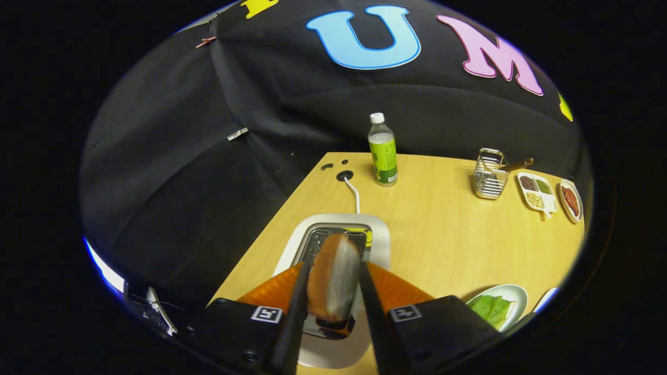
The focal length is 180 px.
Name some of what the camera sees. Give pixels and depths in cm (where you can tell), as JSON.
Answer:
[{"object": "leafy greens", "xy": [494, 309]}, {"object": "small dish", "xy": [571, 202]}, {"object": "divided dish", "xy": [537, 192]}, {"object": "white plate", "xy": [518, 296]}, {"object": "green-labelled bottle", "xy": [383, 153], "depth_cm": 39.4}, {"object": "white toaster", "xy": [381, 234], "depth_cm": 17.1}]

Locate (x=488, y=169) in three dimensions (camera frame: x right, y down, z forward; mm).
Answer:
(349, -52, 284)

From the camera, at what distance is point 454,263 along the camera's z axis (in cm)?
23.1

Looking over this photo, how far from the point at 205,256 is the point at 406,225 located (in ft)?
2.646

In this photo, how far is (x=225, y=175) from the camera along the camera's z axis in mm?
654

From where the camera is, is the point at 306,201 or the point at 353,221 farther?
the point at 306,201

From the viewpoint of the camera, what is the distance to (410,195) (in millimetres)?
398

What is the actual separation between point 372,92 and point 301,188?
41.4cm

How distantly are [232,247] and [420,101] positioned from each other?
991 millimetres

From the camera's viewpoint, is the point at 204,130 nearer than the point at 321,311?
No

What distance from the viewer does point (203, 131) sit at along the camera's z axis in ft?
1.740

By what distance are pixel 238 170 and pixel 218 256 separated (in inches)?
18.36

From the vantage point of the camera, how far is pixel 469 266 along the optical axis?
214 mm

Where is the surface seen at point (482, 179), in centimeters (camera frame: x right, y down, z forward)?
(35.5, -2.8, 31.2)

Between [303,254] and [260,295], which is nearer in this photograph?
[260,295]

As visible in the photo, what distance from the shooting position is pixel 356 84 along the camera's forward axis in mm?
451

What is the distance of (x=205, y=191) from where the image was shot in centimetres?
58.3

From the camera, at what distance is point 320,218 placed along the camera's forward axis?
22.1 centimetres
